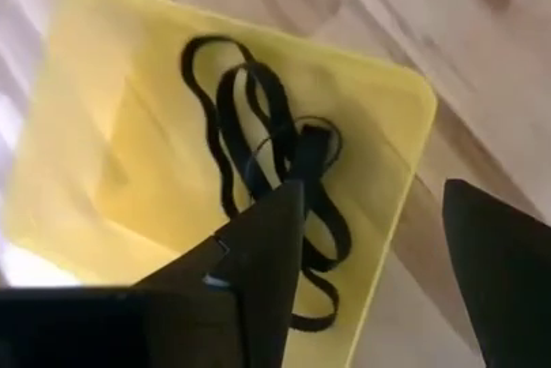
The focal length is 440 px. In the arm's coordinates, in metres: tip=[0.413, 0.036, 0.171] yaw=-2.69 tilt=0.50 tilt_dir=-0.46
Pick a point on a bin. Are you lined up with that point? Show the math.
Bin: pixel (264, 169)
Where the gripper would land: (449, 168)
Gap right in the picture ≈ -0.121 m
Gap up in the picture ≈ -0.001 m
Picture right, in the arm's axes = (cos(yaw), sin(yaw)) = (cos(-2.69), sin(-2.69)) = (-0.900, -0.436)
Picture up, in the arm's axes = (-sin(yaw), cos(yaw)) = (0.436, -0.900)
Move = gap right · picture right + gap up · picture up = -0.121 · (-0.900, -0.436) + (-0.001) · (0.436, -0.900) = (0.108, 0.054) m
New position = tip + move = (0.413, 0.036) + (0.108, 0.054) = (0.521, 0.090) m
Distance to move = √(0.108² + 0.054²) = 0.121 m
Lined up (within 0.02 m)? 0.121 ≥ 0.02, so no
